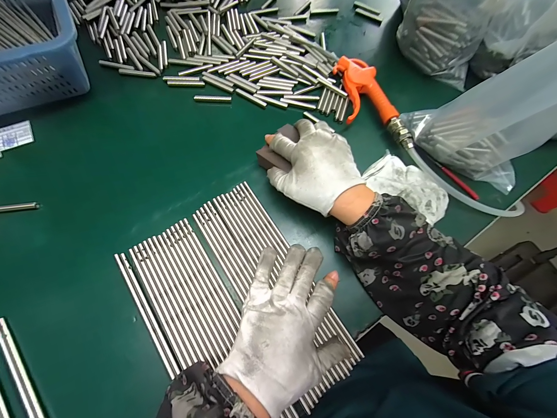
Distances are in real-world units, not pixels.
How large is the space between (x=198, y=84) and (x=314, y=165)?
10.40 inches

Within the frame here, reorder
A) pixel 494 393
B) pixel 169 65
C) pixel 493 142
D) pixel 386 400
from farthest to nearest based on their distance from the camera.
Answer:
pixel 169 65, pixel 493 142, pixel 386 400, pixel 494 393

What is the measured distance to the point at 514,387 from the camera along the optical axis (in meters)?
0.17

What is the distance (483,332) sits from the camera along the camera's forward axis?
0.700ft

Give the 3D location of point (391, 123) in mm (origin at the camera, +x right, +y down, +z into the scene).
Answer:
(170, -129, 353)

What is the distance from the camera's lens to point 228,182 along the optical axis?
1.061ft

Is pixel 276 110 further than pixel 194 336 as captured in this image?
Yes

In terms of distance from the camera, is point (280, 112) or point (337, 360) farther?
point (280, 112)

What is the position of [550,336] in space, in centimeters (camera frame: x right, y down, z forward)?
(21.2, 10.0, 18.3)

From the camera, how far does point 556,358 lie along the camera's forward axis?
0.578 feet

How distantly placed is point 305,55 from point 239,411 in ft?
1.61

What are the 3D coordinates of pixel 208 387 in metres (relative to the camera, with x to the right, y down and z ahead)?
(-0.055, 0.141, 0.186)

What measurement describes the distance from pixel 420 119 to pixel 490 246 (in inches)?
57.82

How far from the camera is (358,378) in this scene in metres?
0.32

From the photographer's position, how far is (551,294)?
102.4cm

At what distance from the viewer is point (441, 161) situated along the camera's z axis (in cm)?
34.3

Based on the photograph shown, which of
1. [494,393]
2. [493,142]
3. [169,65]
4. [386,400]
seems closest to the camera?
[494,393]

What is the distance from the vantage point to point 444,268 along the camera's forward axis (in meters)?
0.23

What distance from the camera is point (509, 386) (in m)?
0.18

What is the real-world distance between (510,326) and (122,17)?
696mm

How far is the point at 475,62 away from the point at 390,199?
365 millimetres

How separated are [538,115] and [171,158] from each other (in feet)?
1.66
